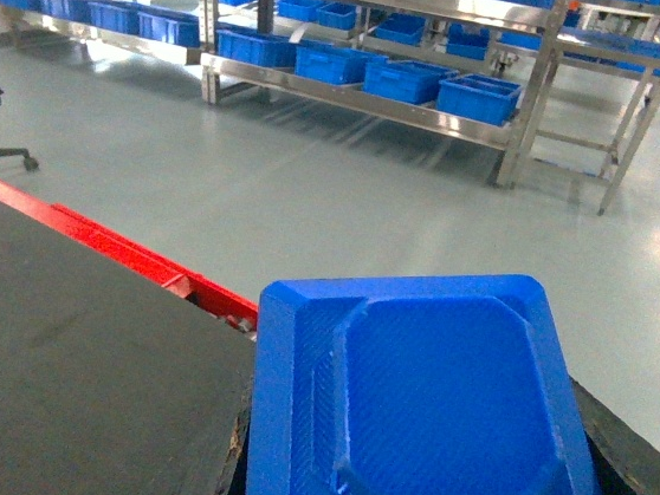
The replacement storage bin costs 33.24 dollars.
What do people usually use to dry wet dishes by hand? A dish towel
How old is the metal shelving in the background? The photo doesn't show how old the shelving is.
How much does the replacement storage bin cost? The replacement storage bin costs 33.24 dollars.
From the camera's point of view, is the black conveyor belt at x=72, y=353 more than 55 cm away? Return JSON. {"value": false}
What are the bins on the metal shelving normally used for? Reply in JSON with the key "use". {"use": "storing and sorting items"}
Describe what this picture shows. A blue object is held close to the camera beside a dark surface with a red edge, with a pale floor and metal shelves of blue bins behind it.
